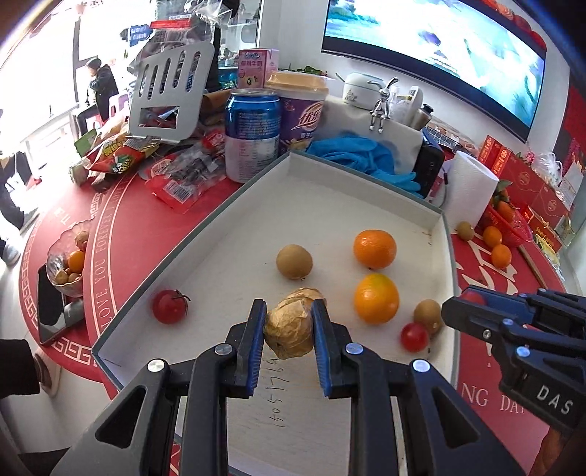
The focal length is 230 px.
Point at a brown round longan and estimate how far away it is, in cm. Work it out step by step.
Position in the image: (295, 261)
Opposite edges: (281, 249), (307, 275)
Size in pixels = sqrt((307 - 281)^2 + (275 - 249)^2) = 37 px
Physical size ≈ 2.7 cm
Distance from the camera = focal length * physical size / size in pixels = 230 * 2.7 / 37 = 16.8 cm
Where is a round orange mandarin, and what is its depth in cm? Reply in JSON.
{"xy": [374, 248], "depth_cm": 16.9}
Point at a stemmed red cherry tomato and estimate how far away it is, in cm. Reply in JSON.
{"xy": [169, 306], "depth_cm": 12.8}
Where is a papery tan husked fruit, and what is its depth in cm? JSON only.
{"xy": [289, 331], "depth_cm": 9.9}
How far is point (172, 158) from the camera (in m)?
0.246
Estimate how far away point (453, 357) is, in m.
0.108
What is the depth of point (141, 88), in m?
0.211
